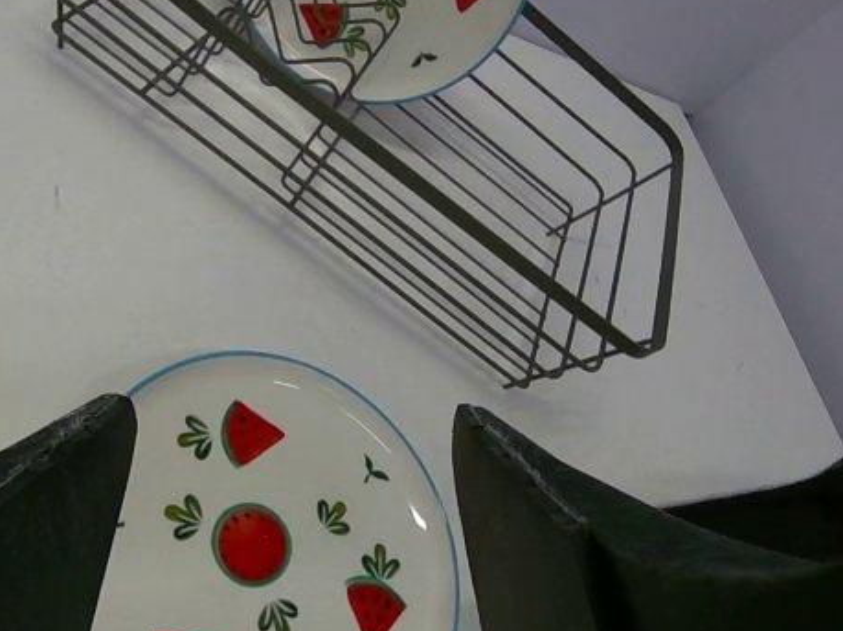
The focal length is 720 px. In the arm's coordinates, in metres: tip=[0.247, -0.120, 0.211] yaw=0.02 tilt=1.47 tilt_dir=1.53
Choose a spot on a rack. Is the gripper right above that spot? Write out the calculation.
Rack: pixel (504, 257)
Going straight down, the gripper lands at: (66, 602)
Error right in the picture ≈ 0.172 m
Error up in the picture ≈ 0.178 m
Picture right, in the arm's axes = (cos(yaw), sin(yaw)) = (cos(0.02), sin(0.02)) = (1.000, 0.020)
Picture up, in the arm's axes = (-sin(yaw), cos(yaw)) = (-0.020, 1.000)
Move = error right × picture right + error up × picture up = 0.172 × (1.000, 0.020) + 0.178 × (-0.020, 1.000) = (0.168, 0.181) m
New position = tip + move = (0.247, -0.120) + (0.168, 0.181) = (0.415, 0.061) m
Distance to move = √(0.168² + 0.181²) = 0.247 m
Lined up (within 0.02 m)? 0.247 ≥ 0.02, so no
